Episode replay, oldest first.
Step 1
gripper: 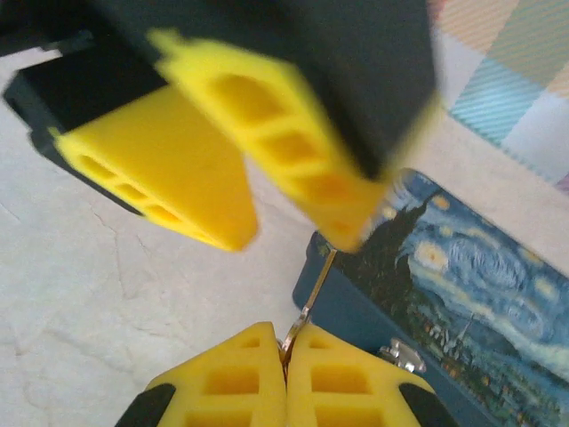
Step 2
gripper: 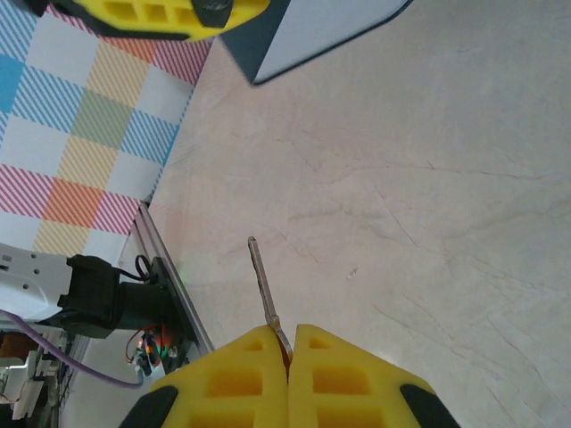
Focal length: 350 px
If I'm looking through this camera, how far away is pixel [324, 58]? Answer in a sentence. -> It's 347 millimetres away.
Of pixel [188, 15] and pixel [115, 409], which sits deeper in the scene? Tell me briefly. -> Pixel [115, 409].
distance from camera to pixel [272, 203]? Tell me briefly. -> Maybe 358 millimetres.
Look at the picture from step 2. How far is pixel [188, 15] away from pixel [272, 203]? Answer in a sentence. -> I'd say 244 millimetres.
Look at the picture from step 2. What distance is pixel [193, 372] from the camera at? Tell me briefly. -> 68 millimetres from the camera.
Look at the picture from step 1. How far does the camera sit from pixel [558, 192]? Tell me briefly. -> 427 millimetres, roughly.
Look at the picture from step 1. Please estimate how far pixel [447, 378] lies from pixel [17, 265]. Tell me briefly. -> Somewhere around 290 millimetres.
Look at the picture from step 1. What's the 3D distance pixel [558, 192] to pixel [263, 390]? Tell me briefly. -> ~507 millimetres
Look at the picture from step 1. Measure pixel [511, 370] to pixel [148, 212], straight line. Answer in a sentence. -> That's roughly 198 millimetres.
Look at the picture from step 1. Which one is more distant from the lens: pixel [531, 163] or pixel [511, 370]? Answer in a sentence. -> The farther one is pixel [531, 163].
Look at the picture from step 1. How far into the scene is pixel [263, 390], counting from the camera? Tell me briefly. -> 62 millimetres from the camera.
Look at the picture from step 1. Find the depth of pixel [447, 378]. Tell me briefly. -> 176 millimetres from the camera.
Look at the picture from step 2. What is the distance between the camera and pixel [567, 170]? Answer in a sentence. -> The camera is 168 millimetres from pixel [567, 170].
